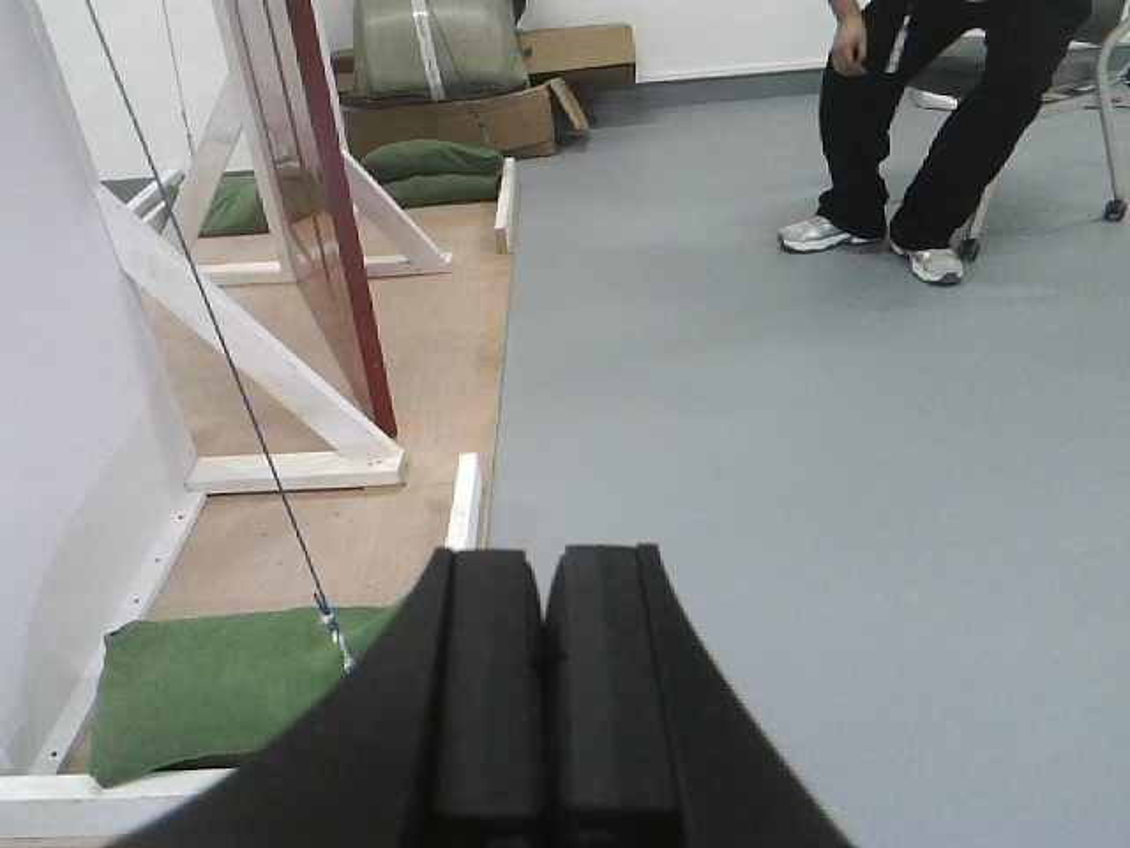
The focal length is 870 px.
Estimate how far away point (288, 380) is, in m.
1.548
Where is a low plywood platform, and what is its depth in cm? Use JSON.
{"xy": [415, 299], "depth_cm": 231.3}
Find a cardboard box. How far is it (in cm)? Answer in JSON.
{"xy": [475, 122], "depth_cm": 325.1}
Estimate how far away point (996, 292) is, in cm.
211.9
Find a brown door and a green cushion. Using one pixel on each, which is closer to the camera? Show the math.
Brown door: at (341, 232), depth ≈ 152.4 cm
Green cushion: at (212, 681), depth ≈ 104.0 cm
Comparison: 104.0 < 152.4
Answer: green cushion
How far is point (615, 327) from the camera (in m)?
2.119
